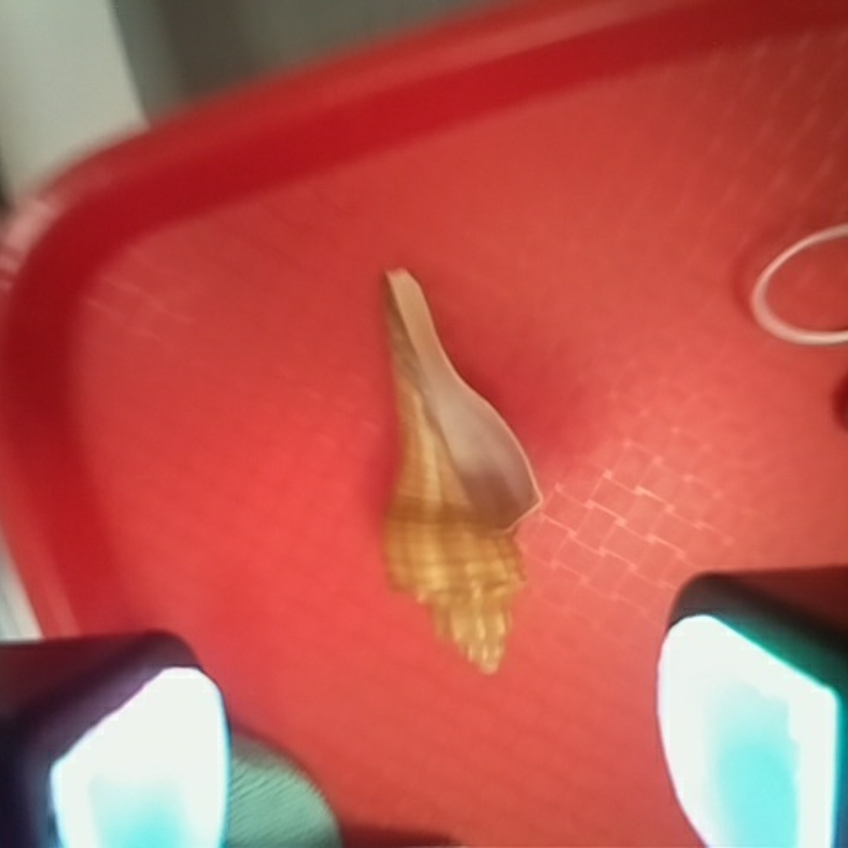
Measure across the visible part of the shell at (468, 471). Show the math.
True span ≈ 2.6 cm
Opposite edges: (396, 471), (530, 471)
Span in pixels = 530 - 396 = 134 px
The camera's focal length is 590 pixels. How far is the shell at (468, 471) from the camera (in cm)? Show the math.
Distance from the camera = focal length · true span / span in pixels = 590 · 2.6 / 134 = 11.4 cm
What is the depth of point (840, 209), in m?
0.121
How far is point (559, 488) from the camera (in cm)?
13.2
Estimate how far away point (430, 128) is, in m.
0.123
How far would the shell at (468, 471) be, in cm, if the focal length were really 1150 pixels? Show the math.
Distance from the camera = focal length · true span / span in pixels = 1150 · 2.6 / 134 = 22.3 cm
